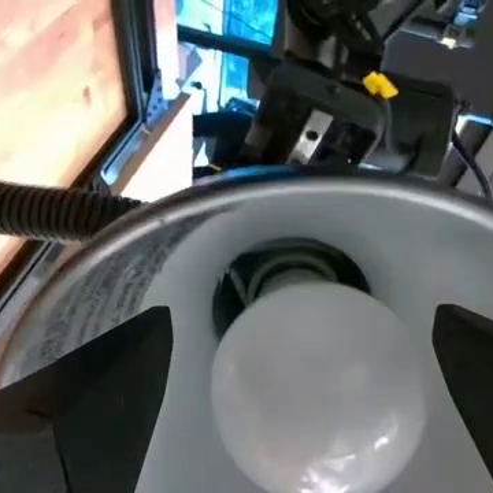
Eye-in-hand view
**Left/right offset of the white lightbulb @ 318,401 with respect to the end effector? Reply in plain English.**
Roughly 0.3 centimetres right.

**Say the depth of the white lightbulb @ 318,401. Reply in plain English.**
It's 11.4 centimetres away.

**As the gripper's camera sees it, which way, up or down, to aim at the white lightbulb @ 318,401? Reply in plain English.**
Go down.

